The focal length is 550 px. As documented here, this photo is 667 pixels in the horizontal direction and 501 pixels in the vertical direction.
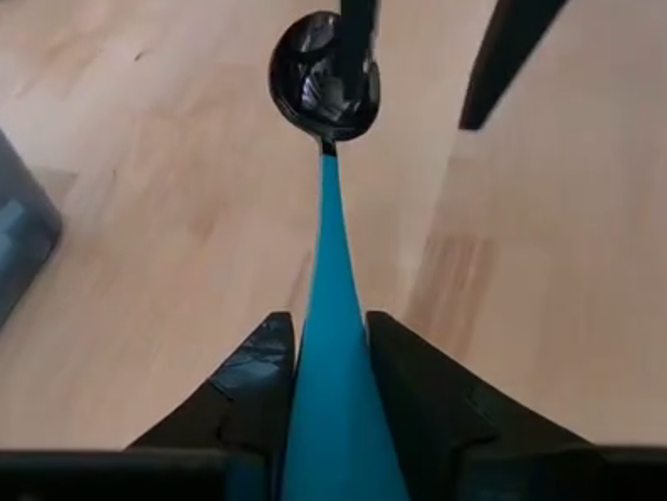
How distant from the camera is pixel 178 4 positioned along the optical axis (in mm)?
354

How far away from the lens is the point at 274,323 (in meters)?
0.10

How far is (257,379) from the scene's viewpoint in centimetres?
7.4

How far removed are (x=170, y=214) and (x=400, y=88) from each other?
0.13 meters

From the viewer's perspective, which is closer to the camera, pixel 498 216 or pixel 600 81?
pixel 498 216

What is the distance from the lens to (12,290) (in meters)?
0.24

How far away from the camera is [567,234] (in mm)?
223

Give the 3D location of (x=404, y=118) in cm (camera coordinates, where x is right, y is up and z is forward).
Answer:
(3.3, 6.3, 26.7)

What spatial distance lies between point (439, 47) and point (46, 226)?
22.0 centimetres

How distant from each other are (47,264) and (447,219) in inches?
7.43

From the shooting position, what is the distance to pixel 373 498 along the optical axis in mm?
78

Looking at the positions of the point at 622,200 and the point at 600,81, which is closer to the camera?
the point at 622,200

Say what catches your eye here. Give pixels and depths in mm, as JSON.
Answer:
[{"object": "blue handle", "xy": [330, 278], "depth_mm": 107}, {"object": "dark bowl", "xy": [323, 79], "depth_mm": 140}]

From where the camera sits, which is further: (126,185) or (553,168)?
(126,185)

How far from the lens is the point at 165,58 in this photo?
32.4 cm

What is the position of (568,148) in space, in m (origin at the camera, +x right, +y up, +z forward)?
(0.099, 0.043, 0.244)

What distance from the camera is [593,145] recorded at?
24.4 centimetres

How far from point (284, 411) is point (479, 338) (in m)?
0.14
